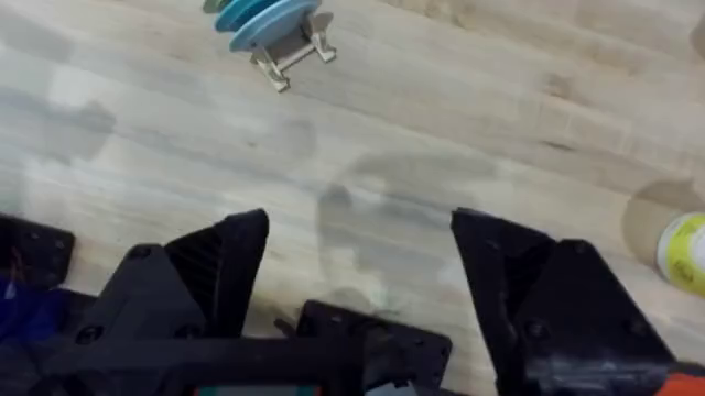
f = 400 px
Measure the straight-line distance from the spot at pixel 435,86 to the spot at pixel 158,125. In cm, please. 34.6 cm.
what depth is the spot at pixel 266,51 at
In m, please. 0.477 m.
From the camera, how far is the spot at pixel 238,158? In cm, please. 50.1 cm.
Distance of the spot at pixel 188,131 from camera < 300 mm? No.
